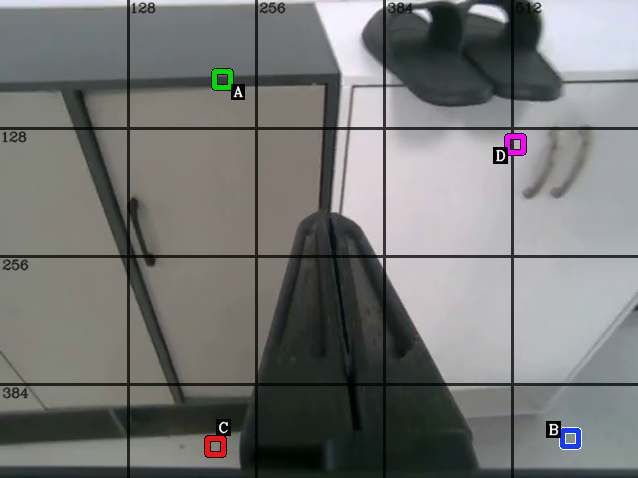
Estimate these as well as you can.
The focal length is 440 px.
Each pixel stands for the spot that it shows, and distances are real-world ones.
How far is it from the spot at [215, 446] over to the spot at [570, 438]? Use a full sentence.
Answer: The spot at [215, 446] and the spot at [570, 438] are 68.5 cm apart.
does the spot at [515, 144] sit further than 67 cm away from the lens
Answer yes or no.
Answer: No
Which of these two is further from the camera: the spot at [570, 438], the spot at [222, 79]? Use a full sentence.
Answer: Given the spot at [570, 438] and the spot at [222, 79], the farther one from the lens is the spot at [570, 438].
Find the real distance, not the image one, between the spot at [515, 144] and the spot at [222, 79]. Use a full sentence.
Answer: A string stretched from the spot at [515, 144] to the spot at [222, 79] would measure 25.5 cm.
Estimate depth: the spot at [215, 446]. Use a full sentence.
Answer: From the lens, the spot at [215, 446] is about 79.2 cm away.
